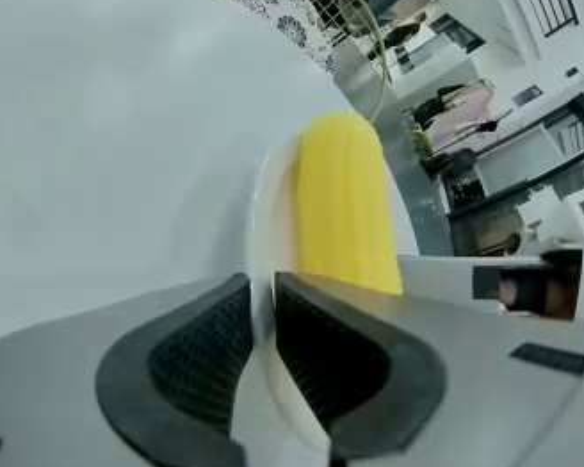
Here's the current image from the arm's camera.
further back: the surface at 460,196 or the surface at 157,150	The surface at 460,196.
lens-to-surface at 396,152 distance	10.6 feet.
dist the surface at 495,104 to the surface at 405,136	5.6 feet.
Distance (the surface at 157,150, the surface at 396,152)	11.6 feet.
